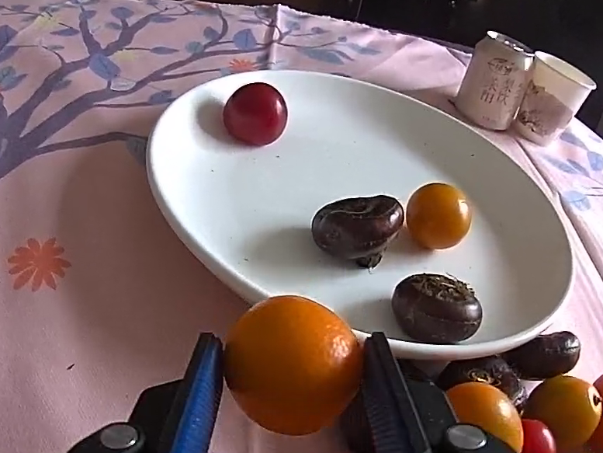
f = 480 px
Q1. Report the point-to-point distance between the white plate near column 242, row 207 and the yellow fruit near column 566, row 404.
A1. Just about 19.0 centimetres.

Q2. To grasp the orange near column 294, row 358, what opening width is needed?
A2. It measures about 3.5 centimetres.

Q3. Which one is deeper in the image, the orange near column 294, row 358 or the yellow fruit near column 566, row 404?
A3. I'd go with the yellow fruit.

